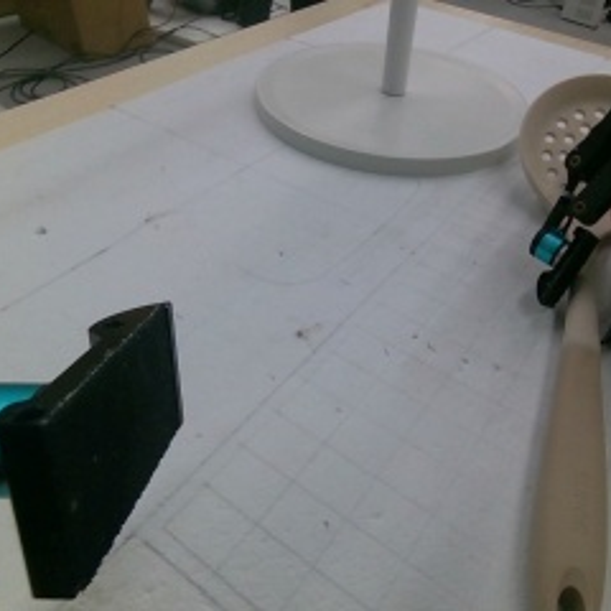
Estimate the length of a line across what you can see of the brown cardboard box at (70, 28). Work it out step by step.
Physical size ≈ 47.4 cm
Edge pixels: (26, 28), (146, 28)
Apparent size = 146 - 26 = 120 px
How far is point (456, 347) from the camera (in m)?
0.255
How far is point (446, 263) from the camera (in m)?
0.299
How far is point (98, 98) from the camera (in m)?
0.410
